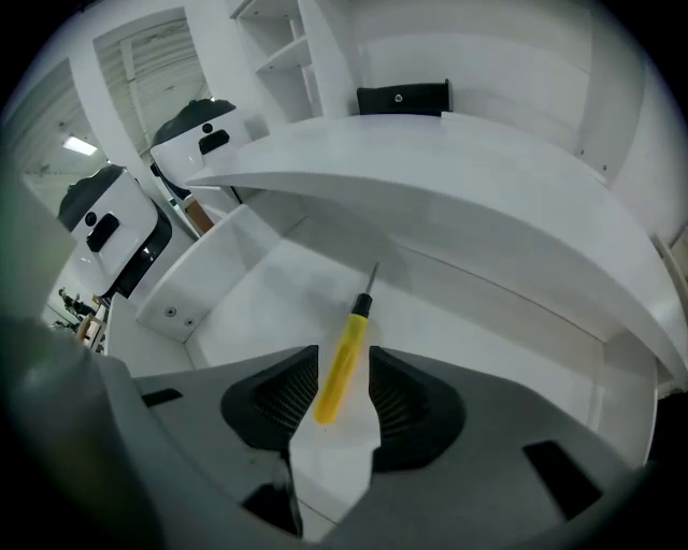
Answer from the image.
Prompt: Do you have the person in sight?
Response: no

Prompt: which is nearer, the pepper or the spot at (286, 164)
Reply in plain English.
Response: I don't see any pepper in this image.

Prompt: Where in the image can you see a screwdriver?
Response: (344, 360)

Prompt: What is the distance between the camera and the spot at (213, 258) in inches? Reply in plain English.
Response: Roughly 6.5 inches from the viewpoint.

